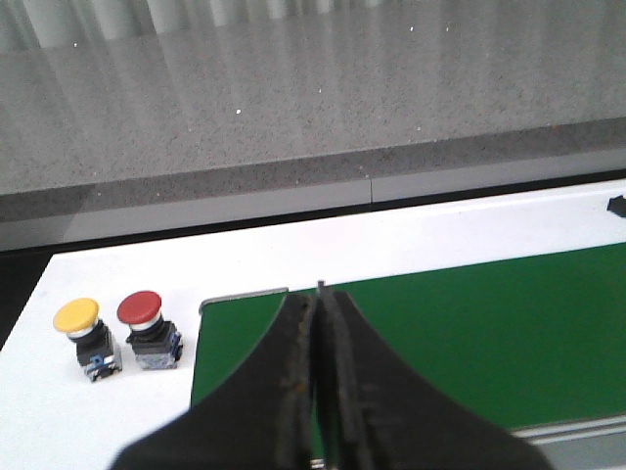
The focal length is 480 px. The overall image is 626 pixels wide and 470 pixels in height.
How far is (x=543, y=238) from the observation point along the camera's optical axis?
0.540 m

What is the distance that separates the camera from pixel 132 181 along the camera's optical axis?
0.566m

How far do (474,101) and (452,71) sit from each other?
108 millimetres

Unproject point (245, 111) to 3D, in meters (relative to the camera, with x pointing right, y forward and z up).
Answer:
(-0.098, 0.681, 0.145)

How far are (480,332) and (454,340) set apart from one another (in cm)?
2.2

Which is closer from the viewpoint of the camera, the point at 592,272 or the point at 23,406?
the point at 592,272

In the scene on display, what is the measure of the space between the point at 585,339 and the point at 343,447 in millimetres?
347

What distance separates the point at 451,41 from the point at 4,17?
94.7 centimetres

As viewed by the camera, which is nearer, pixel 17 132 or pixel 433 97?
pixel 433 97

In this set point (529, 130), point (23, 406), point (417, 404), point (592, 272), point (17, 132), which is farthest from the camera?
point (17, 132)

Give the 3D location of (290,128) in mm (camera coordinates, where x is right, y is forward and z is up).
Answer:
(-31, 622, 109)

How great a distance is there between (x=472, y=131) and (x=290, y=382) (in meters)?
0.535

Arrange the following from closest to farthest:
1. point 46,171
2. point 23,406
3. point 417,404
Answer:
point 417,404 → point 23,406 → point 46,171

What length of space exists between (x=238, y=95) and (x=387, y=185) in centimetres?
28.6

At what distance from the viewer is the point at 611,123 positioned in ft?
1.821

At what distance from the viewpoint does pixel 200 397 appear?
1.167ft

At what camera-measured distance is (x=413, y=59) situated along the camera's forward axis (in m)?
0.776

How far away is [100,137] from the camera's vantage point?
26.10 inches

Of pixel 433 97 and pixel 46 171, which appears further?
pixel 433 97

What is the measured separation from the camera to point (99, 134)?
67.3 cm

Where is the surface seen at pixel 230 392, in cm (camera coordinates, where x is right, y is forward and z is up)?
(-1.2, 7.1, -2.6)

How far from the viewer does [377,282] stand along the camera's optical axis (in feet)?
1.382

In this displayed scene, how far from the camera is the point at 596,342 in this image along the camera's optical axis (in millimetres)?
350
